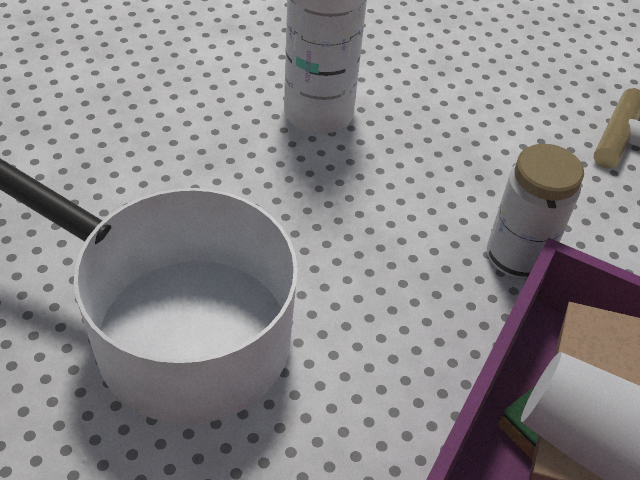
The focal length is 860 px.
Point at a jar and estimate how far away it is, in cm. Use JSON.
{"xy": [534, 207], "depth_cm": 71.6}
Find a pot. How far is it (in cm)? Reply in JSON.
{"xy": [179, 296], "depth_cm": 75.4}
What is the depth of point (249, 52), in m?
0.985
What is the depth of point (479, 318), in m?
0.762
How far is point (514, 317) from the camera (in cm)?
67.2
